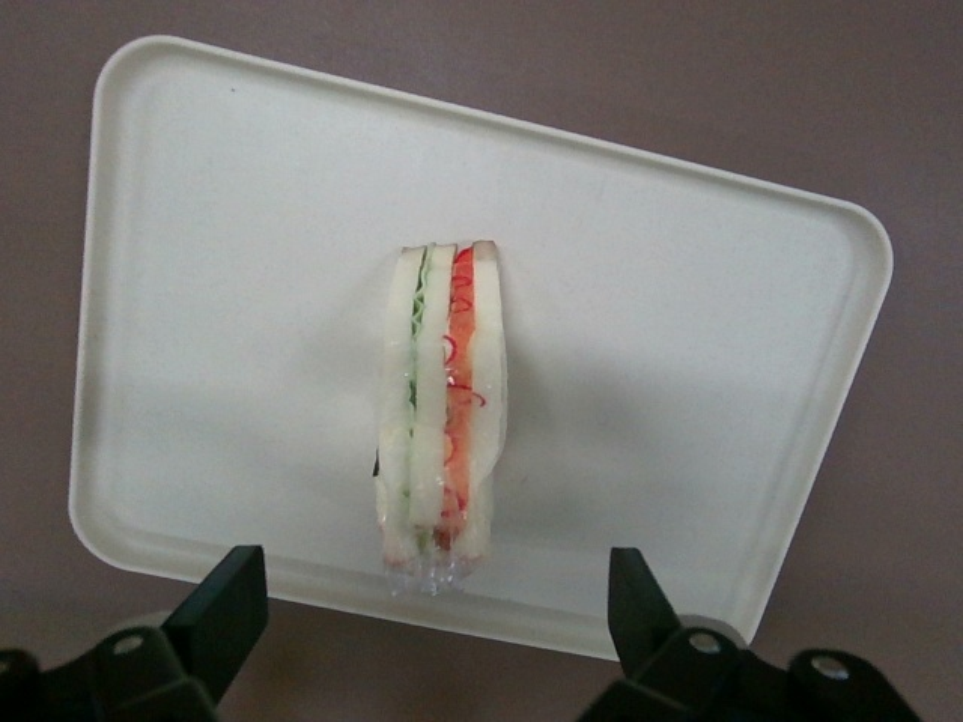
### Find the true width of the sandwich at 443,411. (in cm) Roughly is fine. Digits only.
5

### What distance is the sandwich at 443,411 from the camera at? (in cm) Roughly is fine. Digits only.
23

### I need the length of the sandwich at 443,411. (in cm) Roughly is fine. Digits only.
15

